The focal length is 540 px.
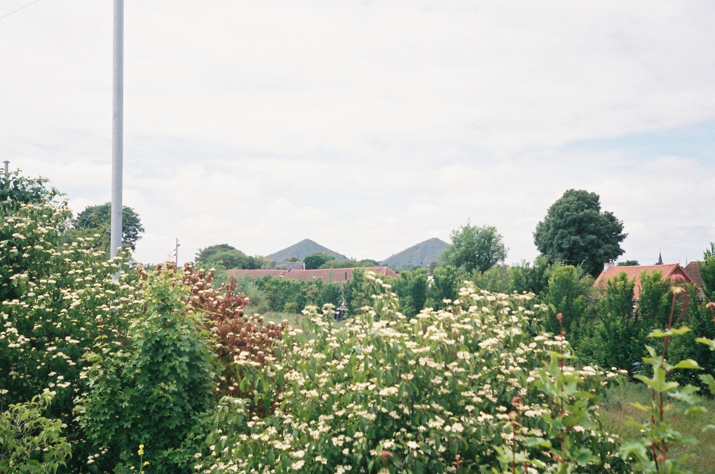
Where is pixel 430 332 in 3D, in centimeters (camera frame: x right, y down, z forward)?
(74, 96, 541)

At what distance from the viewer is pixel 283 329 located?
21.2ft

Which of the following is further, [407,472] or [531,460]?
[407,472]

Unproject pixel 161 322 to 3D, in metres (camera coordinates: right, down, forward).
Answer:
(-2.29, 1.01, 6.31)

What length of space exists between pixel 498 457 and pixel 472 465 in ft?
9.02

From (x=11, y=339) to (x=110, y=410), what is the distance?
1.67 meters

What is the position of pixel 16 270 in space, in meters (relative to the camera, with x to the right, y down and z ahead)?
(-5.02, 0.50, 7.94)

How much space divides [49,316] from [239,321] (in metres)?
2.70

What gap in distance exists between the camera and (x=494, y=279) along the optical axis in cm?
2770

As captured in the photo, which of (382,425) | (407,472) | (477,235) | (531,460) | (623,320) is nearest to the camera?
(531,460)

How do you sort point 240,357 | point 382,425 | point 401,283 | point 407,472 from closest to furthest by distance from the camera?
point 407,472 → point 382,425 → point 240,357 → point 401,283

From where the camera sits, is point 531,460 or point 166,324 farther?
point 166,324

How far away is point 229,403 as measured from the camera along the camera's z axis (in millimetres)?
5987

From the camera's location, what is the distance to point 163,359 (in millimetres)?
6237

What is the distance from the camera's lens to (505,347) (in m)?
5.56

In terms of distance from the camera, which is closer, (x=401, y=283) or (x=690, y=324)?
(x=690, y=324)

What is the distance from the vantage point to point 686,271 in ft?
110

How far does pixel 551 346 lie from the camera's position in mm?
5720

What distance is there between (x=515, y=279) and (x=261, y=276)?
81.5 feet

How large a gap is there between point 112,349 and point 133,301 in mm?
723

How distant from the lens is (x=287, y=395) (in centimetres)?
521

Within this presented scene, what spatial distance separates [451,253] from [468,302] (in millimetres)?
49073

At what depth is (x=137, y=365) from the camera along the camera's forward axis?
620 cm
